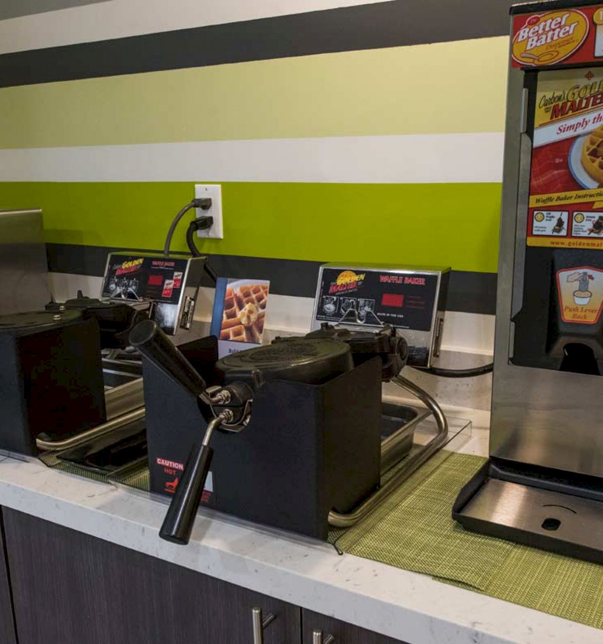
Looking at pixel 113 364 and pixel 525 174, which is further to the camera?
pixel 113 364

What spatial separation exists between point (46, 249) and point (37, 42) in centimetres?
50

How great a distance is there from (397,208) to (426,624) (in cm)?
78

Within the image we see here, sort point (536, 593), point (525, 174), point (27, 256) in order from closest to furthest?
point (536, 593)
point (525, 174)
point (27, 256)

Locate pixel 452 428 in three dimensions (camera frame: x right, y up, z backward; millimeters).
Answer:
(251, -177, -1146)

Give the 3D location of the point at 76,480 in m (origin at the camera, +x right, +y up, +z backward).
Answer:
(-0.32, -0.23, -0.98)

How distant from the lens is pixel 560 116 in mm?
803

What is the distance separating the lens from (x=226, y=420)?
781mm

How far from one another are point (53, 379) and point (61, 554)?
0.25 meters

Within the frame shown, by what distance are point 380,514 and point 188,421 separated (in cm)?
27

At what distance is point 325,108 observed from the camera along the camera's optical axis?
1305mm

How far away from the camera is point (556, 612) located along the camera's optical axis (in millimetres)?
664

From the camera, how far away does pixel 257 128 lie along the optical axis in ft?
4.57

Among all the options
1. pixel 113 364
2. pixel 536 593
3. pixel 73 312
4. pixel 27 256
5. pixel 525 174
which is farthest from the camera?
pixel 27 256

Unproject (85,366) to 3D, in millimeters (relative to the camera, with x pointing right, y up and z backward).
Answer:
(-340, -71, -1086)

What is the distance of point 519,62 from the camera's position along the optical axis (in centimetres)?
81

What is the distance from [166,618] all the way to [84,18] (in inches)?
51.2

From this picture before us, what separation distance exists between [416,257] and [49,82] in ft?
3.39

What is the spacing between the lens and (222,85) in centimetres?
142

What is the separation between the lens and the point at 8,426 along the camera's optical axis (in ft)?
3.39

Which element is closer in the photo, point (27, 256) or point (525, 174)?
point (525, 174)

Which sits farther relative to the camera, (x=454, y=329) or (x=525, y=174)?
(x=454, y=329)

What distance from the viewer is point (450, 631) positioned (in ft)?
2.18
